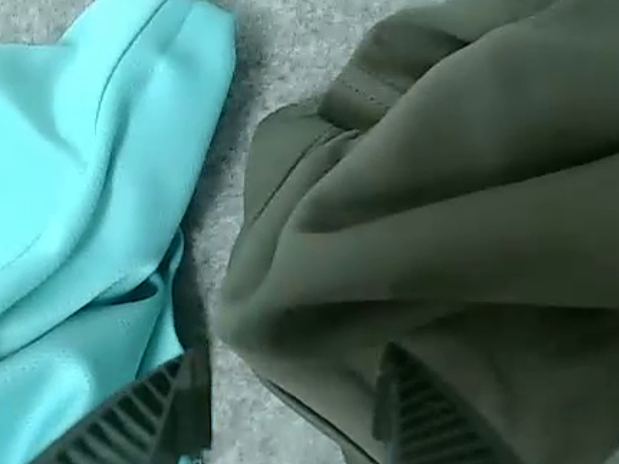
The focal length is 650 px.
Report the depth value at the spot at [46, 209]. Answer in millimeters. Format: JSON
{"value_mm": 184}
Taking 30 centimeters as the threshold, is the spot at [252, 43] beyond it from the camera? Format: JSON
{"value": false}
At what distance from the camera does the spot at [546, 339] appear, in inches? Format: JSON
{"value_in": 6.3}
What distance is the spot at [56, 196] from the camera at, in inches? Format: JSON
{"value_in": 7.2}
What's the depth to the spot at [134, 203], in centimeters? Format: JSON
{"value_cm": 18.5}
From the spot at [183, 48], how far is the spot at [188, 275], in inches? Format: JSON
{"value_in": 2.8}
